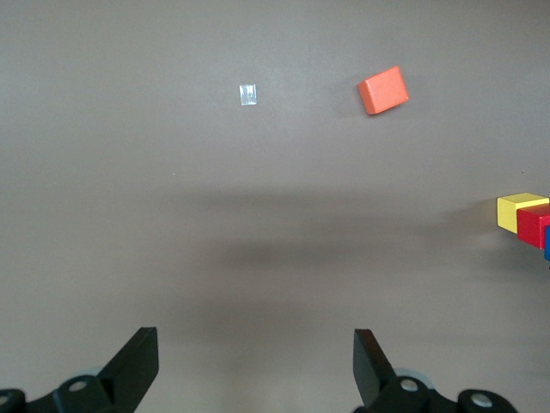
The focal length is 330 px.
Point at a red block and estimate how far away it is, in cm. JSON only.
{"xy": [534, 218], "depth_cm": 46.8}
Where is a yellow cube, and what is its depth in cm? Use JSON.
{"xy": [509, 204], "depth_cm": 51.5}
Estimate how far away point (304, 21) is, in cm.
47.6
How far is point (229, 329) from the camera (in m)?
0.604
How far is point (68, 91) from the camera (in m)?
0.504
